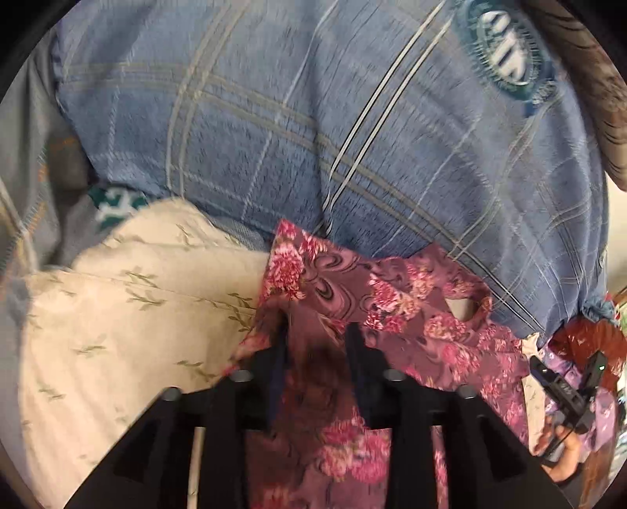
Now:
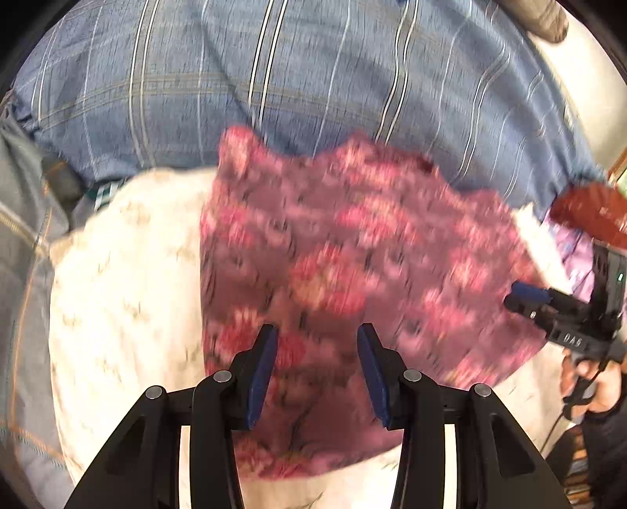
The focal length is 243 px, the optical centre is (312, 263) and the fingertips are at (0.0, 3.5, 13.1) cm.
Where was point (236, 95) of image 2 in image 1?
[319, 160]
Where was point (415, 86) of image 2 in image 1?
[504, 216]
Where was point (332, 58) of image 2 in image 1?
[441, 157]
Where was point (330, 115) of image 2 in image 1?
[412, 222]
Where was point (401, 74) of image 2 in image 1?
[496, 202]
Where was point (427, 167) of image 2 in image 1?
[480, 295]
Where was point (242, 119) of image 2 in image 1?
[313, 192]
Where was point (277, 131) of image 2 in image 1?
[347, 222]
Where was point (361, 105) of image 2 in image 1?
[445, 222]
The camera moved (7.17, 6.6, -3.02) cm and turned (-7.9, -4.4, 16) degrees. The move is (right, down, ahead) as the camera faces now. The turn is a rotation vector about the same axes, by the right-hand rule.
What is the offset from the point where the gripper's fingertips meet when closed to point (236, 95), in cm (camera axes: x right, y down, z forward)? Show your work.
Match in image 1: (319, 160)
Lens distortion: too large to triangulate
Depth ≈ 20.4 cm
Right of the camera ≈ -8.1 cm
Down from the camera ≈ -17.9 cm
From the fingertips = (right, down, depth) - fingertips = (-8.1, -17.9, 20.4) - (0.0, 3.5, 13.1) = (-8.1, -21.4, 7.3) cm
If I closed now, would that point be between the fingertips? no
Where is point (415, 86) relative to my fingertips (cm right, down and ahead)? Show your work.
Match in image 1: (504, 216)
Lens distortion: too large to triangulate
Depth ≈ 19.2 cm
Right of the camera ≈ 11.1 cm
Down from the camera ≈ -19.1 cm
From the fingertips = (right, down, depth) - fingertips = (11.1, -19.1, 19.2) - (0.0, 3.5, 13.1) = (11.1, -22.6, 6.1) cm
If I closed now, would that point be between the fingertips? no
